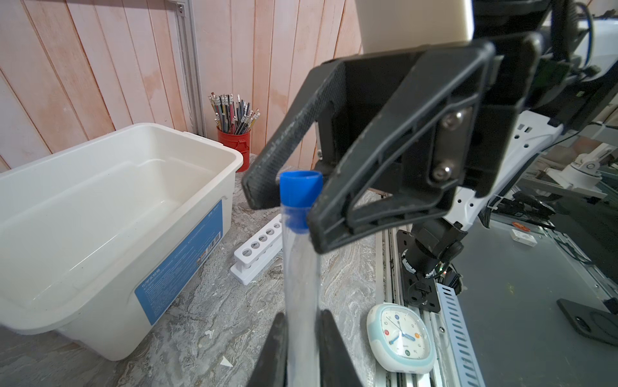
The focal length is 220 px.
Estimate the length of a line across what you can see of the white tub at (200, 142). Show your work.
Actual span ≈ 34.8 cm
Edges: (76, 341), (135, 124)
Apparent span = √((135 − 76)² + (341 − 124)²) = 225 px
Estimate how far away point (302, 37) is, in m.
0.604
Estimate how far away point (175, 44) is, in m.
0.654
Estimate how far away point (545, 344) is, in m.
0.414
